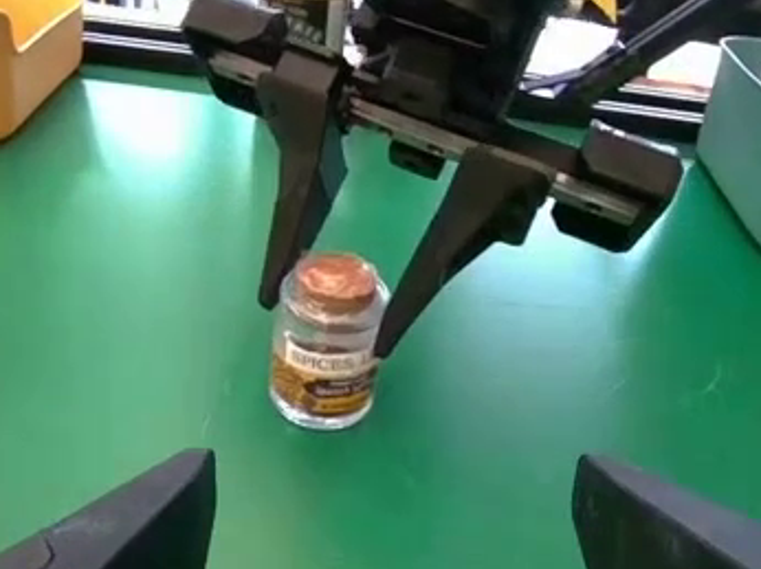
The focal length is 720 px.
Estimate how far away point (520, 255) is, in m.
0.384
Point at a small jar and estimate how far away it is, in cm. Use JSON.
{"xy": [333, 286], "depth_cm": 23.6}
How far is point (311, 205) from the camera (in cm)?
24.7
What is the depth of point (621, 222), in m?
0.251
